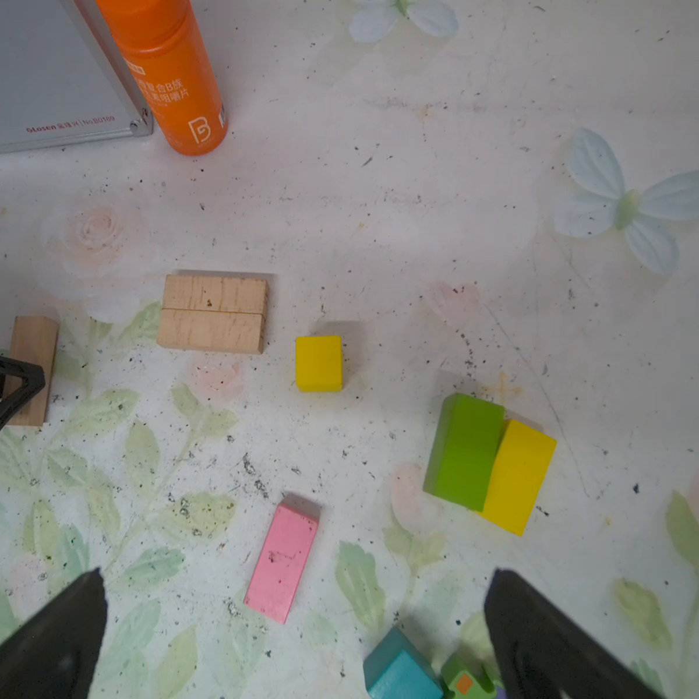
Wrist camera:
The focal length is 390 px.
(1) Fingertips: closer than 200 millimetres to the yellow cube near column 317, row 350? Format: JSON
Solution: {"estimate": true}
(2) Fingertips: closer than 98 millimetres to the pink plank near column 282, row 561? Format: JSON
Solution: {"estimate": false}
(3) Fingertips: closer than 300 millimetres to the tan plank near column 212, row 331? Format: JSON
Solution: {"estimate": true}
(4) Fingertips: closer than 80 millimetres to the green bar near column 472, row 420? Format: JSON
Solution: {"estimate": false}
